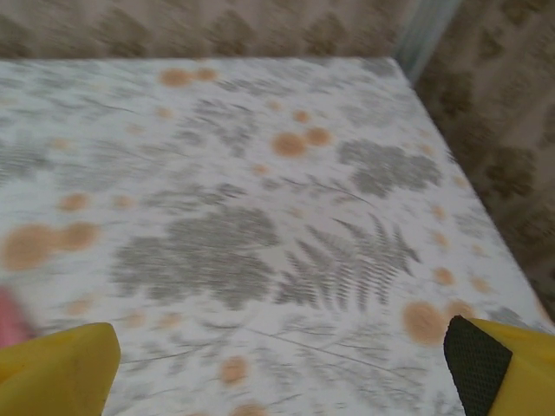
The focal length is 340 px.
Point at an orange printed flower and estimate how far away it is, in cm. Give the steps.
Location: (234, 368)
Edge pixels: (220, 371), (246, 371)
Apparent size = 246 − 220 = 26 px
Actual size ≈ 2.1 cm
Distance = focal length × actual size / apparent size = 340 × 2.1 / 26 = 27.5 cm
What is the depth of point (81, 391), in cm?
7.7
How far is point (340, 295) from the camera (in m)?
0.314
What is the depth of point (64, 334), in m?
0.082
